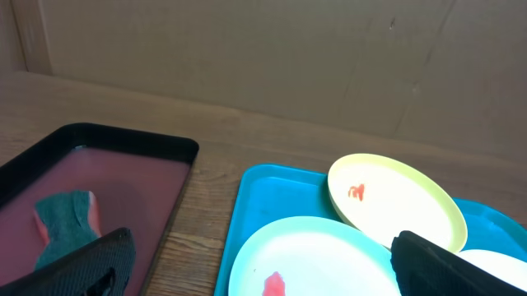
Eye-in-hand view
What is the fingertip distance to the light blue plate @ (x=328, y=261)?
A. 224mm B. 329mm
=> A. 224mm
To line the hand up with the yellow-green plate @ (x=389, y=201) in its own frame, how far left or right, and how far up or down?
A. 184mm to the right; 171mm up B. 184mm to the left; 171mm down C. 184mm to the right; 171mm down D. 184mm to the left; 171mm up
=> C. 184mm to the right; 171mm down
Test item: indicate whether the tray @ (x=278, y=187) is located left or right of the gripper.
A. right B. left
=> A. right
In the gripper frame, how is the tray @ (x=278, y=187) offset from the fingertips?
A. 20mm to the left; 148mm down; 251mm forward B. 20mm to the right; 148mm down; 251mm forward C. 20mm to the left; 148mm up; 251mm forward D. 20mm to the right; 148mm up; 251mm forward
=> B. 20mm to the right; 148mm down; 251mm forward
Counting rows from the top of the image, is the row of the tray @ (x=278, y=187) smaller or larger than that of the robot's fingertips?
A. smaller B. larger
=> A. smaller
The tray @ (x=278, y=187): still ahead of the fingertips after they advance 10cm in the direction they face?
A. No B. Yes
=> B. Yes
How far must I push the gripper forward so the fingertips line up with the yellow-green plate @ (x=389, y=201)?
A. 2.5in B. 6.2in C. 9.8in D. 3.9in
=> C. 9.8in
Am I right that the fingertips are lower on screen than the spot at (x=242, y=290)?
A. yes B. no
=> B. no
